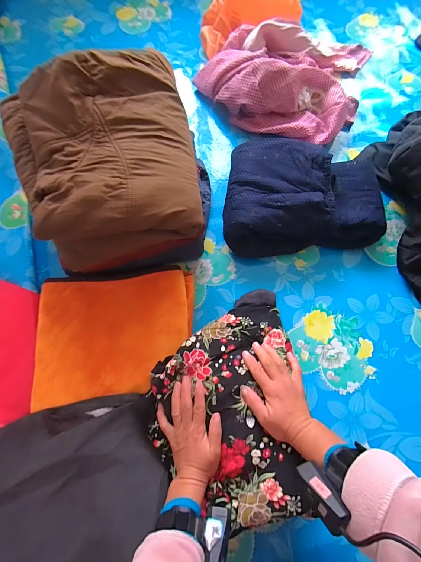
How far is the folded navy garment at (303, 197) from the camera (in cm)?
64.2
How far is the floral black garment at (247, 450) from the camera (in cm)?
47.4
